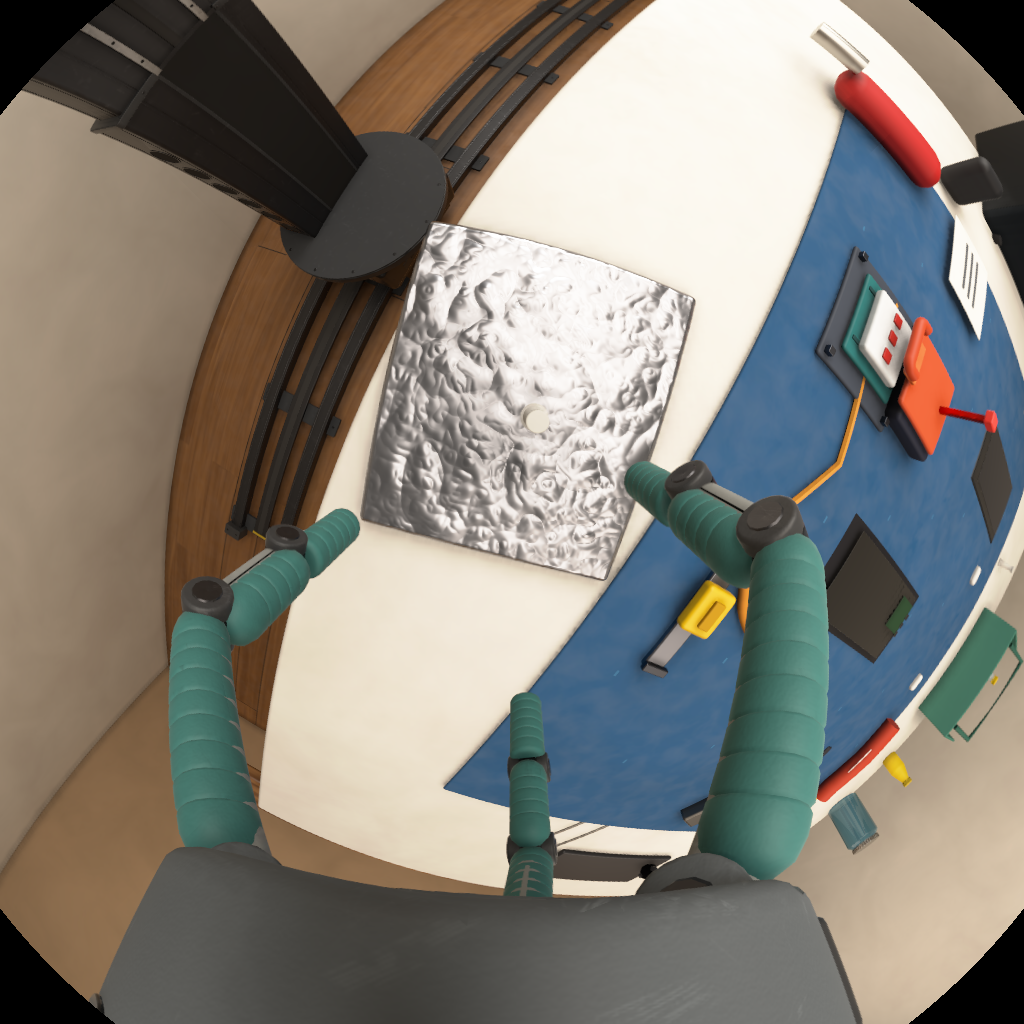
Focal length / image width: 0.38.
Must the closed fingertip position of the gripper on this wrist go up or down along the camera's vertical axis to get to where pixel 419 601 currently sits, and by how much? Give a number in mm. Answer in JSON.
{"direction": "down", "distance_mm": 68}

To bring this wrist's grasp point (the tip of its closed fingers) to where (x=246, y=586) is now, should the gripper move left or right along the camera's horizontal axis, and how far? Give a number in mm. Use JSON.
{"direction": "left", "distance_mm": 66}

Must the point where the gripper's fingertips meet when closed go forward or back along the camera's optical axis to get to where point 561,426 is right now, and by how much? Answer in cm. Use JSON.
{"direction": "forward", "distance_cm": 17.4}

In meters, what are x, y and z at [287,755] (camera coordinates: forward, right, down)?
(0.521, -0.401, 0.435)

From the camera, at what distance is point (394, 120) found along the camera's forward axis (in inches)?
29.83

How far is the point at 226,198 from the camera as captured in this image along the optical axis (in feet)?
2.164

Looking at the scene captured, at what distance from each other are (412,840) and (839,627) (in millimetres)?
898

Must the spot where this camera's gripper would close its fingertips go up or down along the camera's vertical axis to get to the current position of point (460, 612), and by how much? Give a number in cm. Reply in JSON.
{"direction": "down", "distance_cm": 8.0}

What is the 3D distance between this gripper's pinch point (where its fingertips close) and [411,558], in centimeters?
25.2

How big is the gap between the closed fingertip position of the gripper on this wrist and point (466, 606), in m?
0.262

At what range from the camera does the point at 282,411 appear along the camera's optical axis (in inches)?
41.93

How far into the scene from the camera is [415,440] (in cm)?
34.3

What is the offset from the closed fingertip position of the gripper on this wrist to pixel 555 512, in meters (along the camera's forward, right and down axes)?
(0.199, 0.045, -0.029)

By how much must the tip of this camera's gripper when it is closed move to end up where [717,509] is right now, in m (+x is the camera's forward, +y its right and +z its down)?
(-0.079, 0.054, -0.031)

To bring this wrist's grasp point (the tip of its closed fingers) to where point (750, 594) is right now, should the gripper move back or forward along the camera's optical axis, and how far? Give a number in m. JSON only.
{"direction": "back", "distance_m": 0.103}

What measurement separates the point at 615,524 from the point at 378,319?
3.167ft

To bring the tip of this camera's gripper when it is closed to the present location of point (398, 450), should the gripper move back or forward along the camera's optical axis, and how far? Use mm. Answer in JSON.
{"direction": "forward", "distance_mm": 181}

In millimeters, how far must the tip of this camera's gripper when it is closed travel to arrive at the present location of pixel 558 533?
212

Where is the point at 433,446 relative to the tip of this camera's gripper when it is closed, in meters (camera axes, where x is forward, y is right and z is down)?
(0.180, -0.067, -0.089)

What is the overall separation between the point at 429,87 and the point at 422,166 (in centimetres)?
60.0
